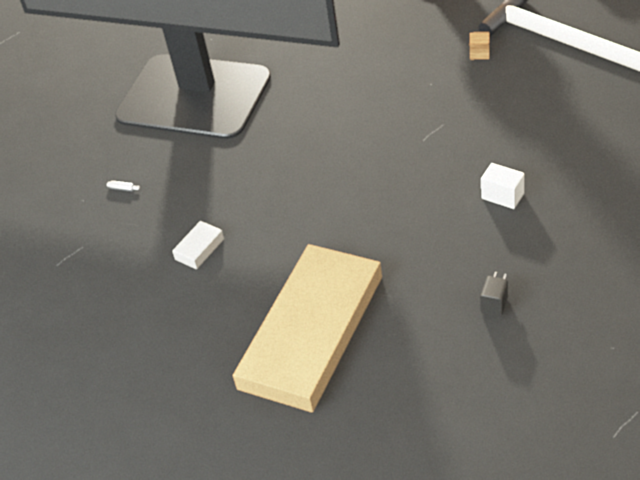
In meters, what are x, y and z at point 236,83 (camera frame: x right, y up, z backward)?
(-0.134, 0.251, -1.848)

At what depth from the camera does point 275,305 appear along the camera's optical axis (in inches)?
59.00

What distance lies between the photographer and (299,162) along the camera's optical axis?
5.645 feet

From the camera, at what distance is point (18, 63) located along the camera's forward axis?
6.474ft

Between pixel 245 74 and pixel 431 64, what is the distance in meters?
0.299

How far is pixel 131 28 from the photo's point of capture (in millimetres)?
2001

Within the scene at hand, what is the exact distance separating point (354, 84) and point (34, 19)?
2.054ft

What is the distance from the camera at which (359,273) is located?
151.7 cm

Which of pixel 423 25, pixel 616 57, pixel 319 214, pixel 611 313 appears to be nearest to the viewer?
pixel 611 313

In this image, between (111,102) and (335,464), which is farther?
(111,102)

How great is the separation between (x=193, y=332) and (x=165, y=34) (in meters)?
0.511

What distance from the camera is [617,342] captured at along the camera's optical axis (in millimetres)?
1431

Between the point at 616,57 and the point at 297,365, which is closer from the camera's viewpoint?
the point at 297,365

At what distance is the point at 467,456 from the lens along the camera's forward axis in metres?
1.349

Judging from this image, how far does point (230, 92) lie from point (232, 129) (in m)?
0.089

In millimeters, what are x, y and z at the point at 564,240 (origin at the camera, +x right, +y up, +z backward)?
(329, -1, -1553)

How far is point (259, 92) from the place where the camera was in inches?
71.89
